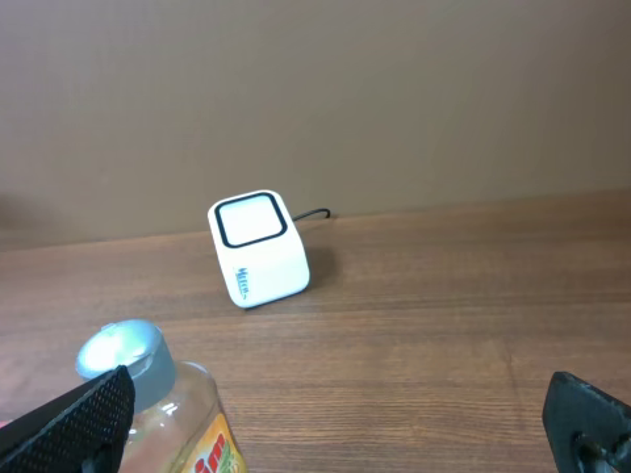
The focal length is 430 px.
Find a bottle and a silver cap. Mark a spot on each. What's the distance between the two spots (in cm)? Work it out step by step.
Bottle: at (180, 440), depth: about 16.9 cm
Silver cap: at (128, 343), depth: about 16.0 cm
Gap in the image plane: about 4.4 cm
Depth gap = 16.9 - 16.0 = 0.9 cm
Total distance = sqrt(gap in the image plane^2 + depth gap^2) = sqrt(4.4^2 + 0.9^2) = 4.5 cm
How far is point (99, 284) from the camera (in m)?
0.564
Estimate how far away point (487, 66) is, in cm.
51.8
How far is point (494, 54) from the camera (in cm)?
51.1
